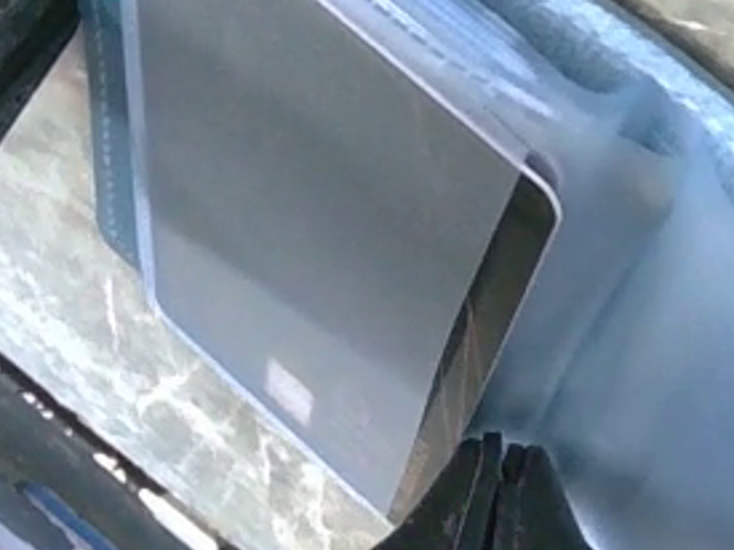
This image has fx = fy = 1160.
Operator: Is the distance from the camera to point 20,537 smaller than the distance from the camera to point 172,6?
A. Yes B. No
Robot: B. No
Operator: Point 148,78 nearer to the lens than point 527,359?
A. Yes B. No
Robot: B. No
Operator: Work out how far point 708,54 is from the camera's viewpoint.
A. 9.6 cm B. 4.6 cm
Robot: A. 9.6 cm
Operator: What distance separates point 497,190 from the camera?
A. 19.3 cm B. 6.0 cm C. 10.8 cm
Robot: C. 10.8 cm
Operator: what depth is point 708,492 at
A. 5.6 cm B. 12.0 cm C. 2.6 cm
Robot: B. 12.0 cm
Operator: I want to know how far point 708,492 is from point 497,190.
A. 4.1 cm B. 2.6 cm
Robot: A. 4.1 cm
